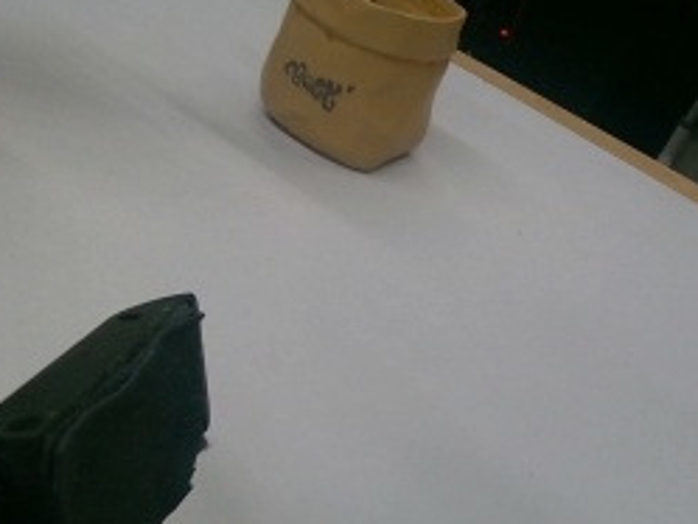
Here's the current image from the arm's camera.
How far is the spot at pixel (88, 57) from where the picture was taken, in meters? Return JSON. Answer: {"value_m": 0.319}
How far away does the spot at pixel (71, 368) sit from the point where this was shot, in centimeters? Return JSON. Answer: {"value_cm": 7.4}
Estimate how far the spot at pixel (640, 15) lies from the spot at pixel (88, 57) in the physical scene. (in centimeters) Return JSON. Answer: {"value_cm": 159.4}
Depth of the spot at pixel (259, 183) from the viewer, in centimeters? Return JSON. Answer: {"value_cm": 26.9}
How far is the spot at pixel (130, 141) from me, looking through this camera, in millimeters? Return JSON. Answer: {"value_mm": 270}
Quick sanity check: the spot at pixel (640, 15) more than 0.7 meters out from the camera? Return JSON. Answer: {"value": true}
